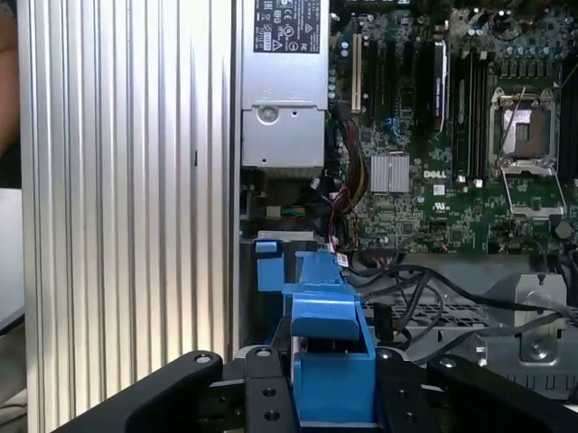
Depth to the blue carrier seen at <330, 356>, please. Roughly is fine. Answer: About 4 inches.
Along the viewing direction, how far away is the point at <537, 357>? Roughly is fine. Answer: About 13 inches.
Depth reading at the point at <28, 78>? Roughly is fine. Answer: About 17 inches.
